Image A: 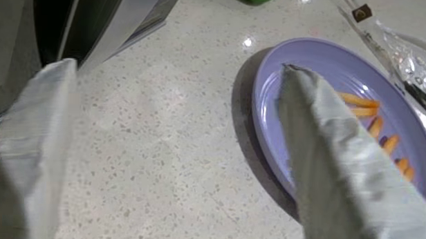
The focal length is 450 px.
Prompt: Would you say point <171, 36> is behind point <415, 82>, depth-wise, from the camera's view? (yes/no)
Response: No

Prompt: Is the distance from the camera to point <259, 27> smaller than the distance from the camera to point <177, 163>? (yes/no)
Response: No

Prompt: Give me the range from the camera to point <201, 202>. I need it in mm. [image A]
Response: 313mm

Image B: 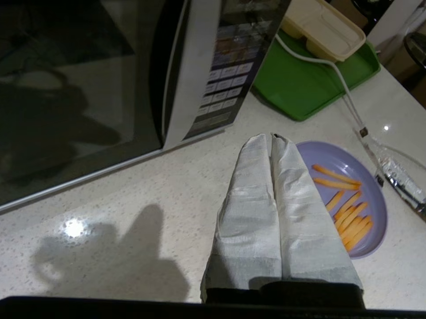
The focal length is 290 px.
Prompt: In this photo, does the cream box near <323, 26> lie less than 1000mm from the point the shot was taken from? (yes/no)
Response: Yes

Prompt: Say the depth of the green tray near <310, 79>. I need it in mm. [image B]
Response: 592mm

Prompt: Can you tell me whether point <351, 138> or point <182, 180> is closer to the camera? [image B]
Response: Point <182, 180>

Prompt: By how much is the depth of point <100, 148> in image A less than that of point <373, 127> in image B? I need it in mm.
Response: 280mm

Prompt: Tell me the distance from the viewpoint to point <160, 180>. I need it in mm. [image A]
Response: 304mm

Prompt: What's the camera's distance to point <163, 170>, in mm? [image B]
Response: 393mm

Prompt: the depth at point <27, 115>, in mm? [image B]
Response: 229mm

